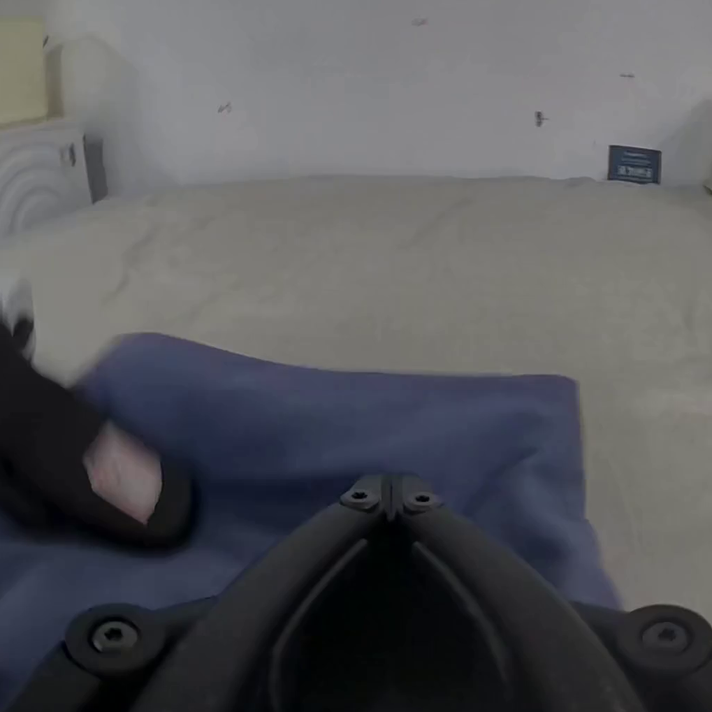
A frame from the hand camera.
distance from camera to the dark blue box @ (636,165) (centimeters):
99.1
